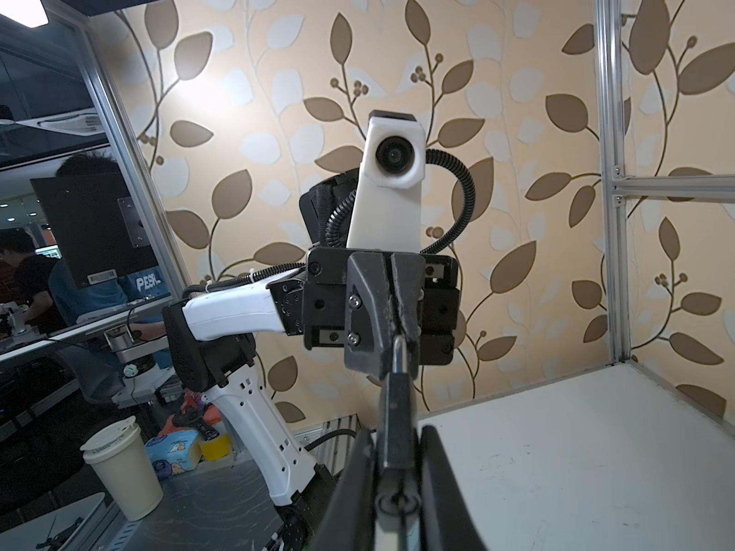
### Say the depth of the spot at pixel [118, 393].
49.9 in.

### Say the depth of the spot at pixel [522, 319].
30.6 in.

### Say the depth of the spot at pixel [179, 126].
26.7 in.

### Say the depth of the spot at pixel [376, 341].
5.5 in.

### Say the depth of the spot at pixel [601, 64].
24.5 in.

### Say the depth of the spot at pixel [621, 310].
29.0 in.

